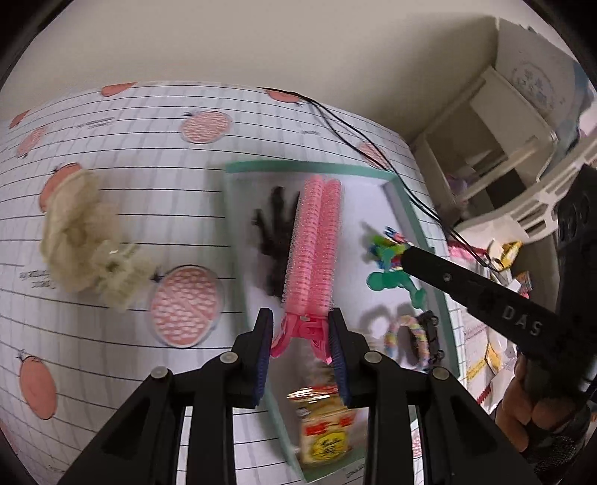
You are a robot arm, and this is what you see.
Find the depth of the point at <240, 186>. (in cm) A rough figure will do.
22
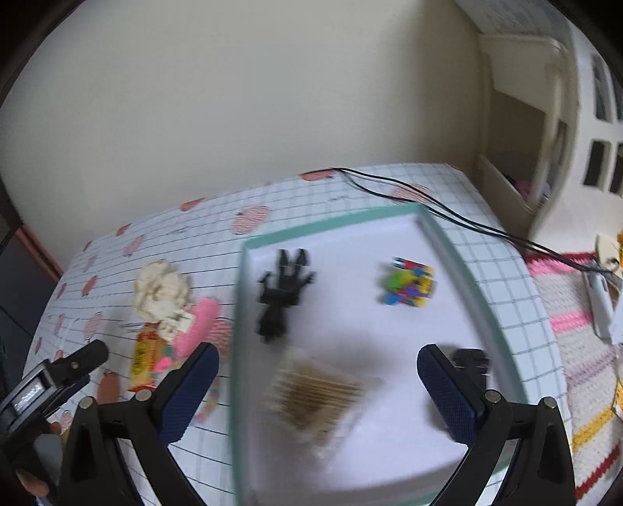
Find the depth of the point at <293, 269>. (in cm) A rough figure will do.
25
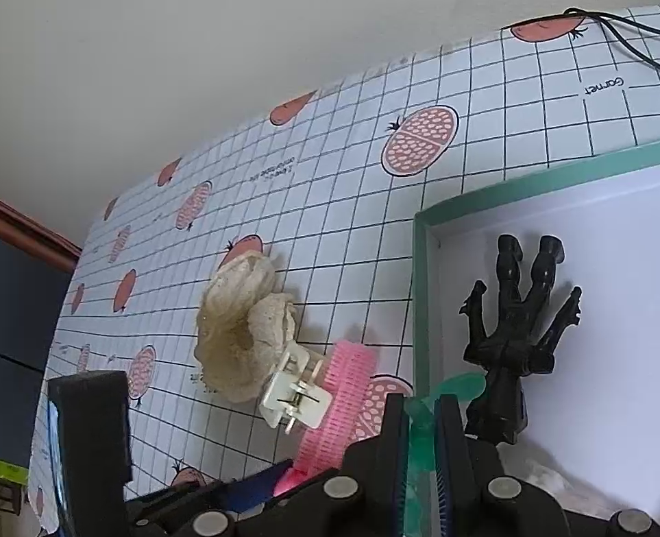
Find the depth of the point at <620, 380>. (in cm) A rough figure will do.
15
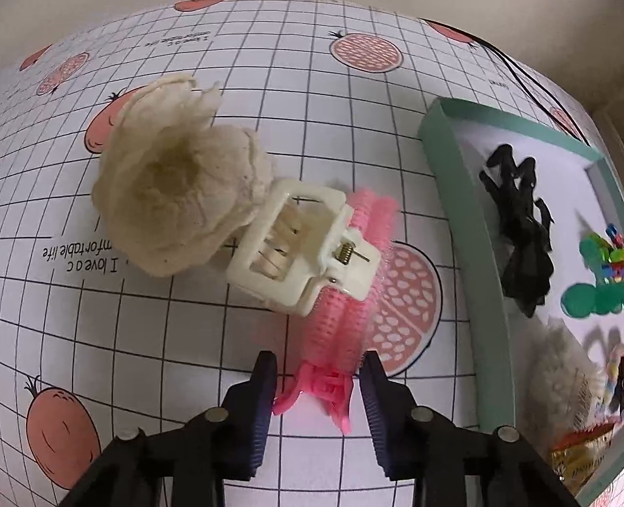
Find the depth of the point at <422, 162>. (in cm) A rough figure will do.
17
